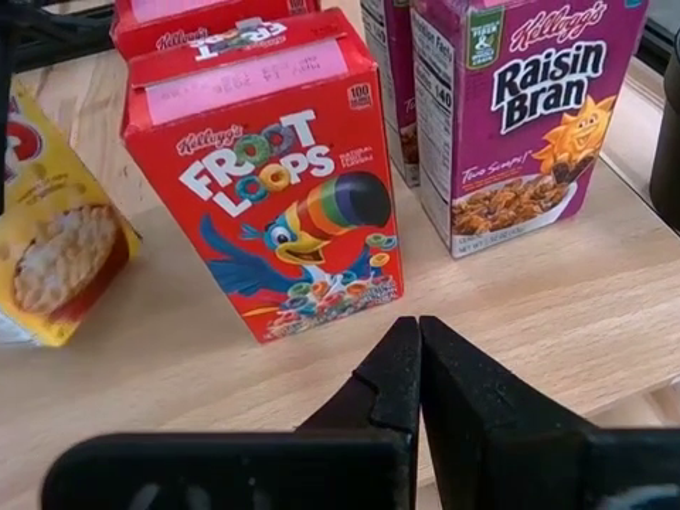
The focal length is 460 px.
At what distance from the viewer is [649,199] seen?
0.287 m

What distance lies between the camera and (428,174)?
8.49 inches

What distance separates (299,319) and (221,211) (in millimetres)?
75

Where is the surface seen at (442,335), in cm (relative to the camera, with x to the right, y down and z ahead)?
(2.1, 1.6, 9.2)

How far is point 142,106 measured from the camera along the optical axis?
0.427ft

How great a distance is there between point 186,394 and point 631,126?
350mm

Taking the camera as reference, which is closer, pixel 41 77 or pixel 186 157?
pixel 186 157

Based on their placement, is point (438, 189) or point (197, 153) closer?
point (197, 153)

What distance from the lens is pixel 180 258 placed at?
0.262 meters

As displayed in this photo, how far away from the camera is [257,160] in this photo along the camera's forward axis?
0.461 ft

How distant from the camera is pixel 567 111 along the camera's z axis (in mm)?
175

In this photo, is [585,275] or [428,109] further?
[585,275]

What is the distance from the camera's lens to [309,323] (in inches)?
8.49

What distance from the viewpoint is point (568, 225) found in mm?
230

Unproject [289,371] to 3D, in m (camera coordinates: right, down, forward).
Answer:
(-0.022, 0.052, 0.209)

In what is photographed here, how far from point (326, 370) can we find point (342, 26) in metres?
0.137

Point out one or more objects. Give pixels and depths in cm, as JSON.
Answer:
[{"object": "tilted yellow box", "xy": [31, 233], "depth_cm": 20.3}, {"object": "Raisin Bran box", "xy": [523, 116], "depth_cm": 17.1}]

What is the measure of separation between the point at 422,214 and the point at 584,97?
101mm
